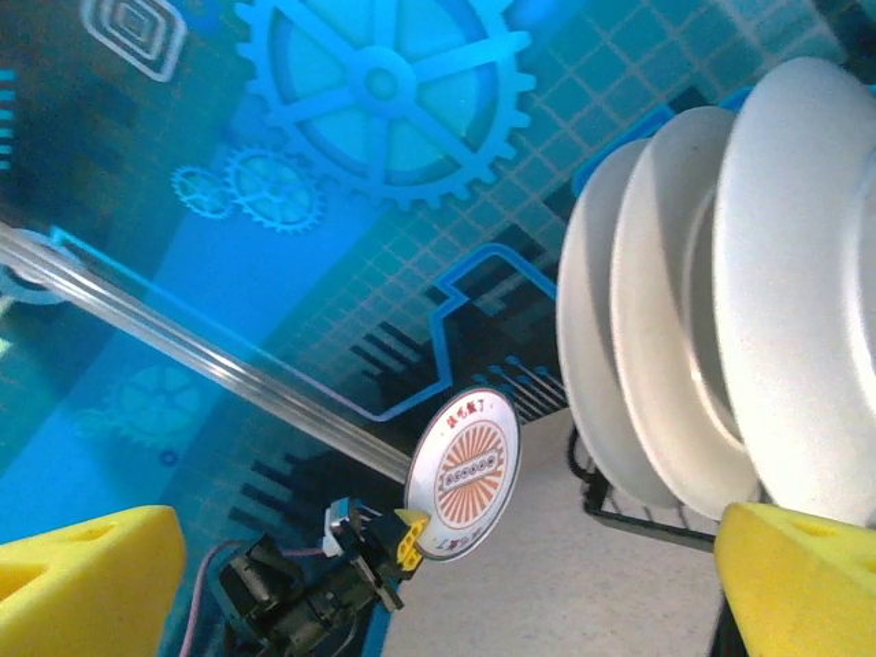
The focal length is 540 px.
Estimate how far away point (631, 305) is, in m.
0.210
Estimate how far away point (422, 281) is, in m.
0.696
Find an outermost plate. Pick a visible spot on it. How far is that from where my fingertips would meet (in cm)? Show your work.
Where the fingertips would meet: at (447, 533), depth ~ 9.3 cm
Outermost plate: at (467, 459), depth ~ 61.9 cm
Ahead = object depth - fingertip depth = 61.9 - 9.3 = 52.6 cm
Right of the fingertips ~ 3.0 cm
Down from the fingertips ~ 11.0 cm
Straight-line distance = sqrt(ahead**2 + right**2 + down**2) = sqrt(52.6**2 + 3.0**2 + 11.0**2) = 53.8 cm
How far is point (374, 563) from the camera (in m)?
0.563
